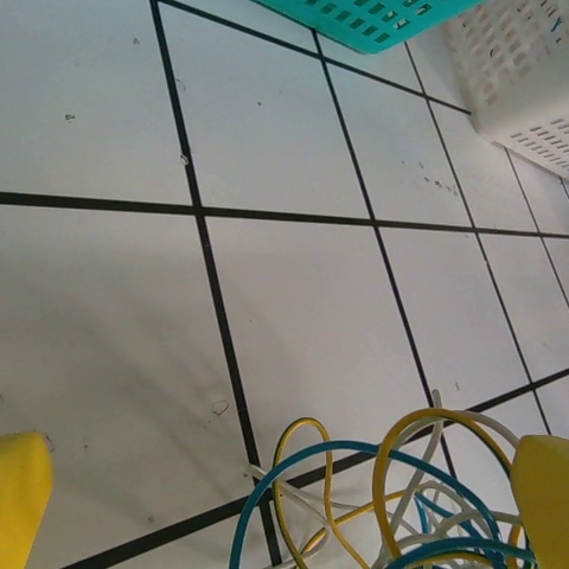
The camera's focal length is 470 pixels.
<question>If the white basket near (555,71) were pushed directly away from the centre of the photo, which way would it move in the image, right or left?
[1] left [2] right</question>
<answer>[2]</answer>
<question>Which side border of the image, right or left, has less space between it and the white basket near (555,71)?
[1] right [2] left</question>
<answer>[1]</answer>
